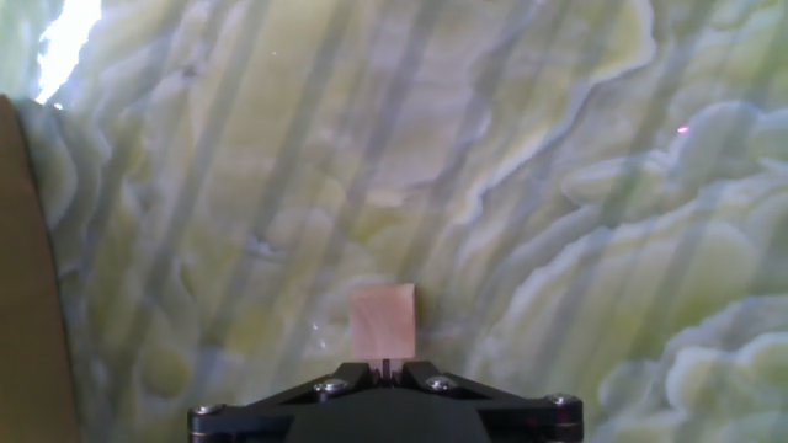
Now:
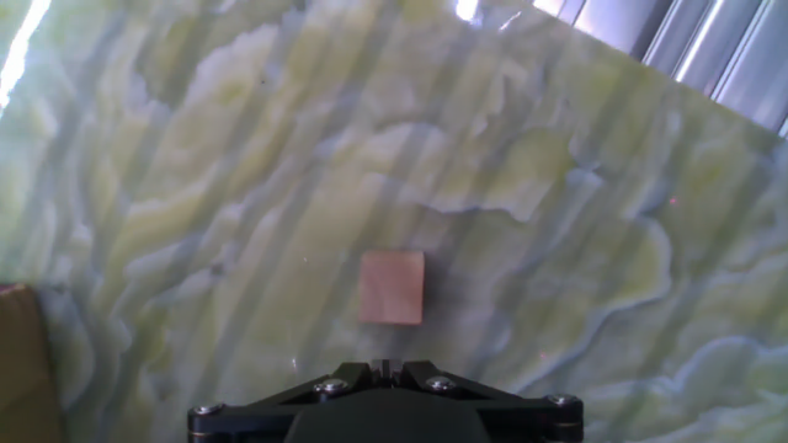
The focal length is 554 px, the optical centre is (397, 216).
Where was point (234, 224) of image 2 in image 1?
[203, 25]
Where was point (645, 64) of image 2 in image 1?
out of view
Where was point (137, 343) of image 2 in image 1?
[115, 155]
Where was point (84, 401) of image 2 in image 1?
[66, 219]
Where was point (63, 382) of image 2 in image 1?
[45, 200]
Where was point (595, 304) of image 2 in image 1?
[578, 79]
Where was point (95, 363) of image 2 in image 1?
[75, 178]
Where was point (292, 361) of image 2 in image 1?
[270, 163]
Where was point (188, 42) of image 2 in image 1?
out of view
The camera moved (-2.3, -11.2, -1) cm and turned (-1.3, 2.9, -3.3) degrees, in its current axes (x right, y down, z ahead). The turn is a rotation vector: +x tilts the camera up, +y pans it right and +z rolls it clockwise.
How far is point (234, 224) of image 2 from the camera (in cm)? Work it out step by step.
Match in image 1: (203, 25)
Lens distortion: small
With the camera's turn undone = (203, 25) rotated by (1.3, -2.9, 3.3) degrees = (181, -5)
Parallax in y = -5 - 224 = -229 px
Pixels from centre = -5 - 216 = -221 px
Depth = (focal length * move down - pixels from centre * move ahead) / parallax = (554 * (-11.2) - (-221) * (-1)) / (-229) = (-6204.8 - 221) / (-229) = -6425.8 / (-229) = 28.1 cm
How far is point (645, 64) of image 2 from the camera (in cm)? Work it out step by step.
Match in image 1: out of view, so can't triangulate
Depth by eye: about 27.2 cm
